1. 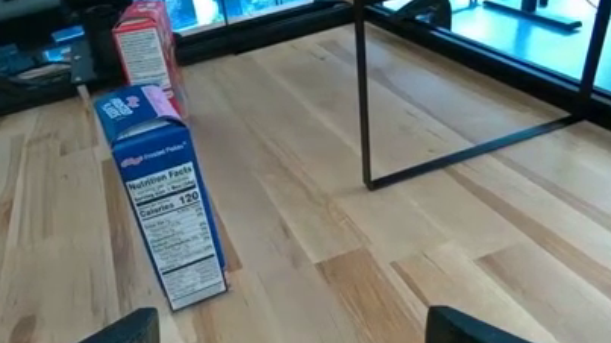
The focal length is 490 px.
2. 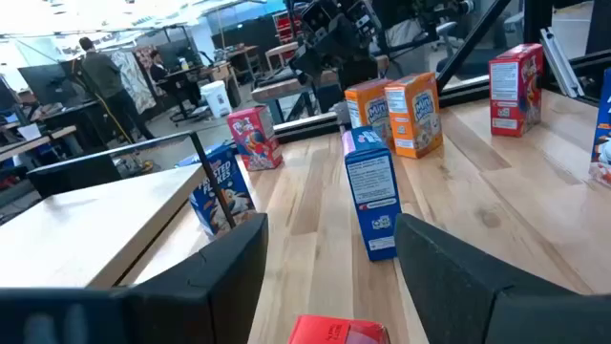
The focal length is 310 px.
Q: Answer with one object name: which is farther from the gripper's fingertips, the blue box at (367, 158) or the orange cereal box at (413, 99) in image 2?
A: The orange cereal box.
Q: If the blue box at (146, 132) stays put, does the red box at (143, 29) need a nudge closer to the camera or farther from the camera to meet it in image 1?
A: Closer.
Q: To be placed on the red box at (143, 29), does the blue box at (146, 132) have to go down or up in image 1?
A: Up.
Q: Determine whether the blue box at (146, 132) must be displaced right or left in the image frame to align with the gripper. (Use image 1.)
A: Right.
